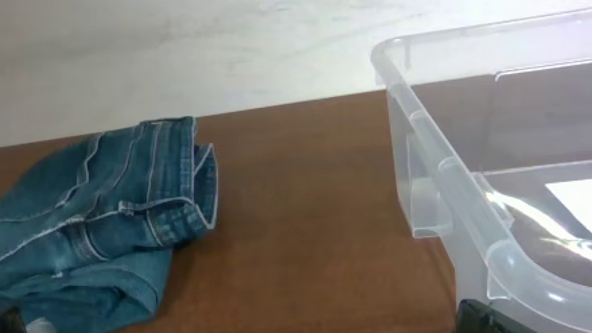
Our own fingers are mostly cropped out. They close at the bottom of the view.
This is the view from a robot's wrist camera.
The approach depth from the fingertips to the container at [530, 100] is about 272 mm.
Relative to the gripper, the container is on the right.
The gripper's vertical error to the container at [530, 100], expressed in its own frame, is 32 mm down.
